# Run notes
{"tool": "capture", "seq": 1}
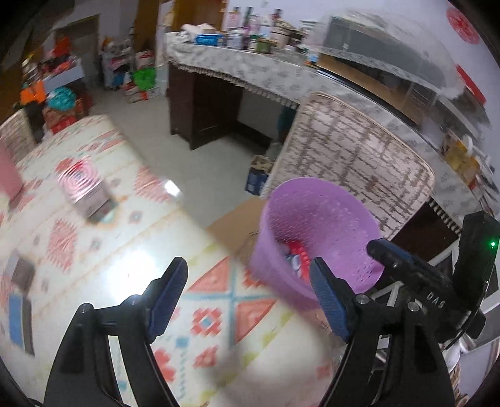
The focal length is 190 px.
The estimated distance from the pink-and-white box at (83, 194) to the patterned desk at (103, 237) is 65 mm.
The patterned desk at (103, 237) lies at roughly 202 mm from the camera.
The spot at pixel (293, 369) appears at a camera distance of 149 mm.
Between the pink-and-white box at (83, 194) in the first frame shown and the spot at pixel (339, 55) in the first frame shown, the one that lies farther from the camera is the spot at pixel (339, 55) in the first frame shown.
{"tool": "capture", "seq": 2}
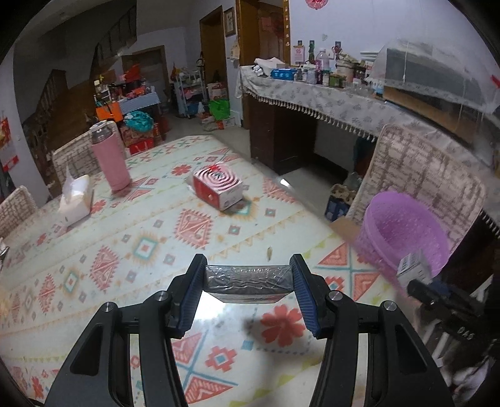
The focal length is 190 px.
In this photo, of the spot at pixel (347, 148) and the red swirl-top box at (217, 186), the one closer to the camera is the red swirl-top box at (217, 186).
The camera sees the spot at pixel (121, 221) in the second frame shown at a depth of 337 mm.
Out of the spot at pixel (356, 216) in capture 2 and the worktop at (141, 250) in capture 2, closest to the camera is the worktop at (141, 250) in capture 2.
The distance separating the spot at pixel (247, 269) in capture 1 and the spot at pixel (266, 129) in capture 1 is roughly 1596 mm.
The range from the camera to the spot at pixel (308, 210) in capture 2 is 337 mm.
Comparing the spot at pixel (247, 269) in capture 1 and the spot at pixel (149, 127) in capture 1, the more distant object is the spot at pixel (149, 127) in capture 1.
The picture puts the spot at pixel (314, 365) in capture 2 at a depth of 152 mm.
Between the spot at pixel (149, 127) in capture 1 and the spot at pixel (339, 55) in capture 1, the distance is 1846 mm.
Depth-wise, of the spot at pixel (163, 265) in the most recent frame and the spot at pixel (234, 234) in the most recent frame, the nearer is the spot at pixel (163, 265) in the most recent frame.
